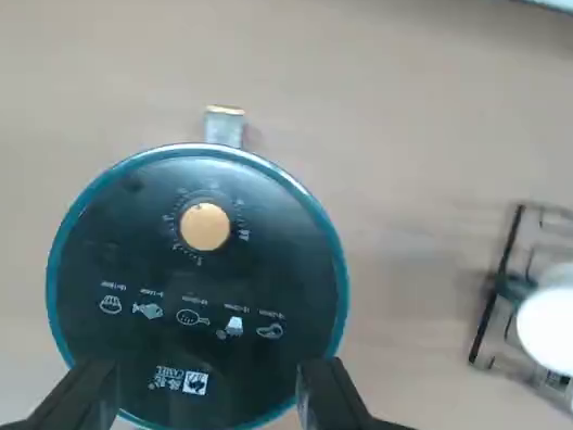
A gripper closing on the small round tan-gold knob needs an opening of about 3.1 cm.
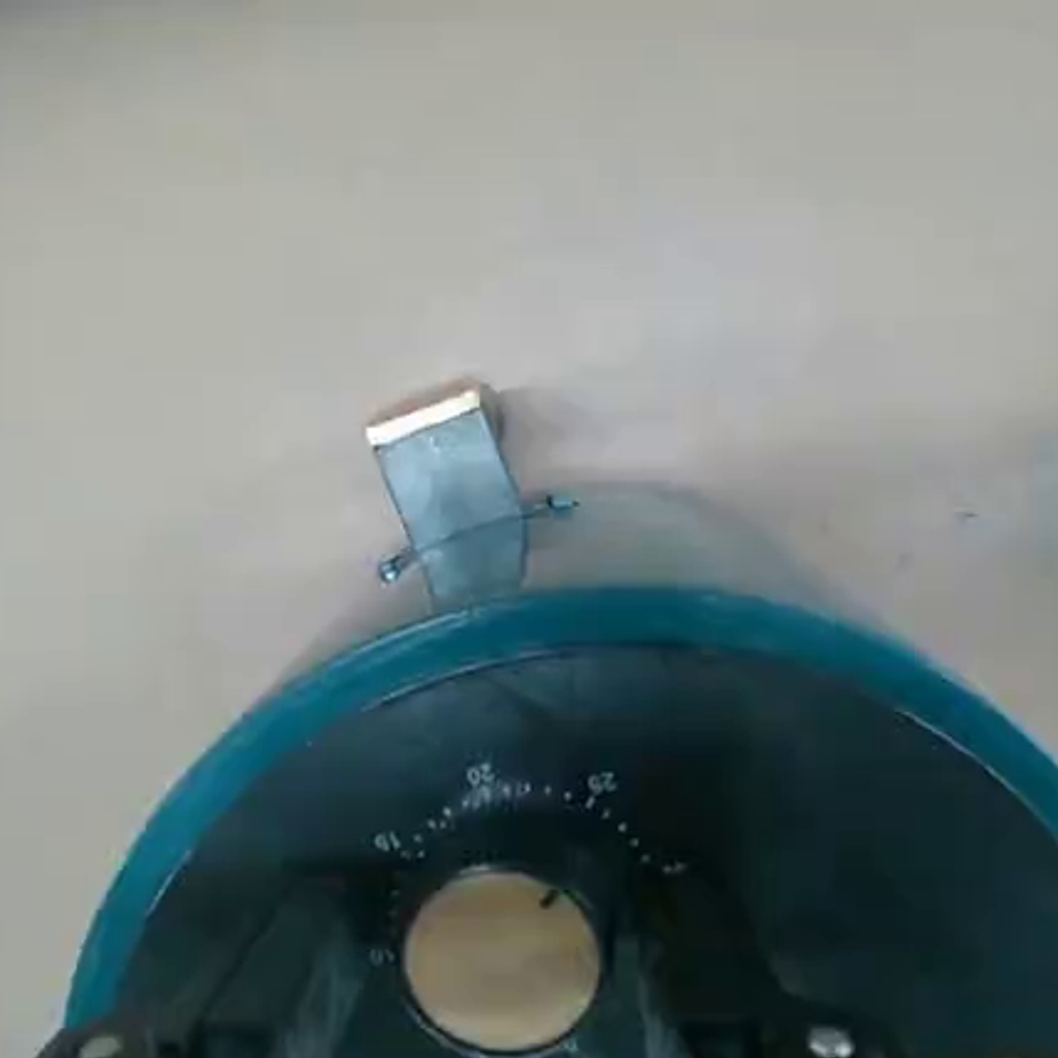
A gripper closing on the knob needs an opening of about 3.0 cm.
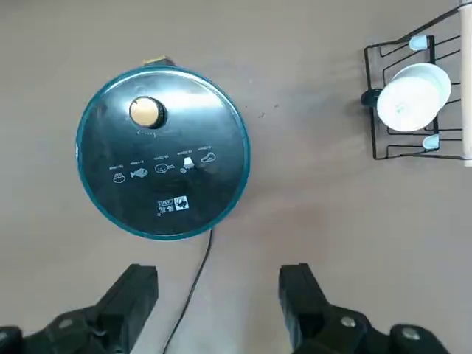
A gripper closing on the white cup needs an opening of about 8.5 cm.
